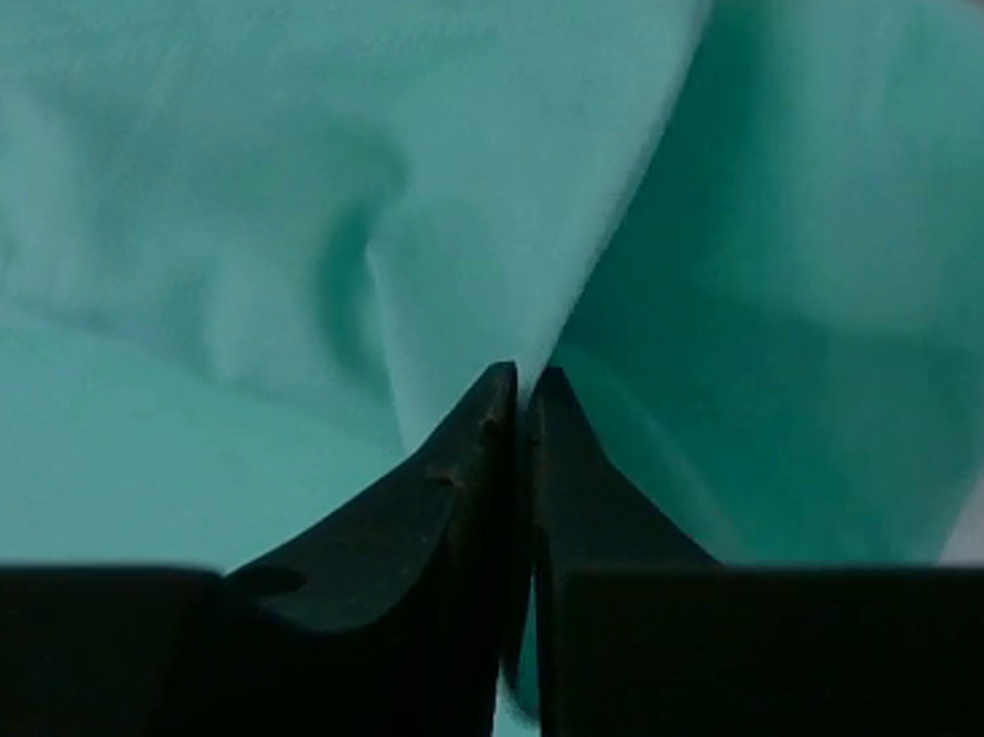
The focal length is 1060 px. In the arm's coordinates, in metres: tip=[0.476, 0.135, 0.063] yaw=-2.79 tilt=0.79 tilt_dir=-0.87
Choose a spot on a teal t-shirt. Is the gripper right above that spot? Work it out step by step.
Teal t-shirt: at (223, 154)
Going straight down, the gripper lands at: (605, 332)
Offset right in the image ≈ -0.072 m
Offset up in the image ≈ 0.031 m
Image right, in the arm's axes = (cos(yaw), sin(yaw)) = (cos(-2.79), sin(-2.79)) = (-0.939, -0.344)
Image up, in the arm's axes = (-sin(yaw), cos(yaw)) = (0.344, -0.939)
Move = offset right × image right + offset up × image up = -0.072 × (-0.939, -0.344) + 0.031 × (0.344, -0.939) = (0.078, -0.004) m
Goal = tip + move = (0.476, 0.135) + (0.078, -0.004) = (0.554, 0.131) m
Length of the move = √(0.078² + (-0.004)²) = 0.078 m
Lined up (within 0.02 m)? 0.078 ≥ 0.02, so no
